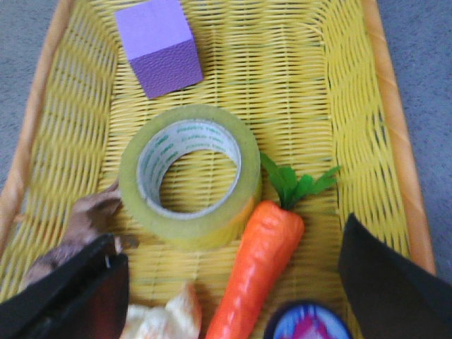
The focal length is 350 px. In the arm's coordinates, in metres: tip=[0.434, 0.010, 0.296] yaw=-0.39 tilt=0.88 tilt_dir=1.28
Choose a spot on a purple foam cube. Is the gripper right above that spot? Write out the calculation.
Purple foam cube: at (159, 48)
Going straight down, the gripper lands at: (260, 308)
Gap right in the picture ~ -0.070 m
Gap up in the picture ~ 0.204 m
Picture right, in the arm's axes = (cos(yaw), sin(yaw)) = (cos(-0.39), sin(-0.39)) = (0.925, -0.380)
Picture up, in the arm's axes = (-sin(yaw), cos(yaw)) = (0.380, 0.925)
Move = gap right * picture right + gap up * picture up = -0.070 * (0.925, -0.380) + 0.204 * (0.380, 0.925) = (0.013, 0.215) m
Goal = tip + move = (0.434, 0.010) + (0.013, 0.215) = (0.447, 0.225) m
Distance to move = sqrt(0.013**2 + 0.215**2) = 0.215 m
Lined up (within 0.02 m)? 0.215 >= 0.02, so no
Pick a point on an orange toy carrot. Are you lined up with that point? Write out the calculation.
Orange toy carrot: at (258, 262)
Going straight down, the gripper lands at: (260, 308)
Gap right in the picture ~ 0.001 m
Gap up in the picture ~ 0.029 m
Picture right, in the arm's axes = (cos(yaw), sin(yaw)) = (cos(-0.39), sin(-0.39)) = (0.925, -0.380)
Picture up, in the arm's axes = (-sin(yaw), cos(yaw)) = (0.380, 0.925)
Move = gap right * picture right + gap up * picture up = 0.001 * (0.925, -0.380) + 0.029 * (0.380, 0.925) = (0.012, 0.026) m
Goal = tip + move = (0.434, 0.010) + (0.012, 0.026) = (0.446, 0.036) m
Distance to move = sqrt(0.012**2 + 0.026**2) = 0.029 m
Lined up (within 0.02 m)? 0.029 >= 0.02, so no
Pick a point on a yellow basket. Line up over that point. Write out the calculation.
Yellow basket: at (357, 120)
Going straight down, the gripper lands at: (260, 308)
Gap right in the picture ~ 0.088 m
Gap up in the picture ~ 0.136 m
Picture right, in the arm's axes = (cos(yaw), sin(yaw)) = (cos(-0.39), sin(-0.39)) = (0.925, -0.380)
Picture up, in the arm's axes = (-sin(yaw), cos(yaw)) = (0.380, 0.925)
Move = gap right * picture right + gap up * picture up = 0.088 * (0.925, -0.380) + 0.136 * (0.380, 0.925) = (0.133, 0.092) m
Goal = tip + move = (0.434, 0.010) + (0.133, 0.092) = (0.567, 0.102) m
Distance to move = sqrt(0.133**2 + 0.092**2) = 0.162 m
Already lined up (within 0.02 m)? 0.162 >= 0.02, so no
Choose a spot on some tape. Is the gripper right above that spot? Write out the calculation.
Tape: at (189, 173)
Going straight down, the gripper lands at: (260, 308)
Gap right in the picture ~ -0.060 m
Gap up in the picture ~ 0.121 m
Picture right, in the arm's axes = (cos(yaw), sin(yaw)) = (cos(-0.39), sin(-0.39)) = (0.925, -0.380)
Picture up, in the arm's axes = (-sin(yaw), cos(yaw)) = (0.380, 0.925)
Move = gap right * picture right + gap up * picture up = -0.060 * (0.925, -0.380) + 0.121 * (0.380, 0.925) = (-0.010, 0.135) m
Goal = tip + move = (0.434, 0.010) + (-0.010, 0.135) = (0.424, 0.145) m
Distance to move = sqrt((-0.010)**2 + 0.135**2) = 0.135 m
Lined up (within 0.02 m)? 0.135 >= 0.02, so no
